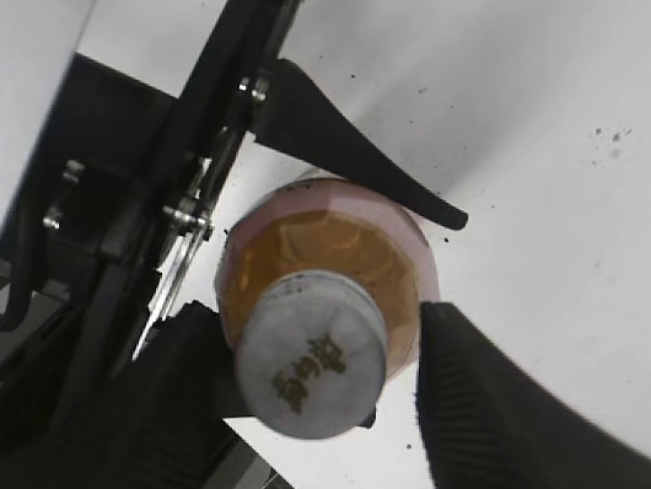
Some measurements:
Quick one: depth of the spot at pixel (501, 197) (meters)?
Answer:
~0.315 m.
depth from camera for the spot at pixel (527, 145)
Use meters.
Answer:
~0.309 m.
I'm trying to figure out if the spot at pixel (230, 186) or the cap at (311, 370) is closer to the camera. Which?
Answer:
The cap at (311, 370).
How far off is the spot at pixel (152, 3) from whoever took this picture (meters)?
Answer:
~0.311 m.
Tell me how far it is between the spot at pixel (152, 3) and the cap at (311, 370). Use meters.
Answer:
~0.265 m.
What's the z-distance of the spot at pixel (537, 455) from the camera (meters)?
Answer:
~0.071 m.
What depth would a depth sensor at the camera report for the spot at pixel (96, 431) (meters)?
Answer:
~0.077 m.
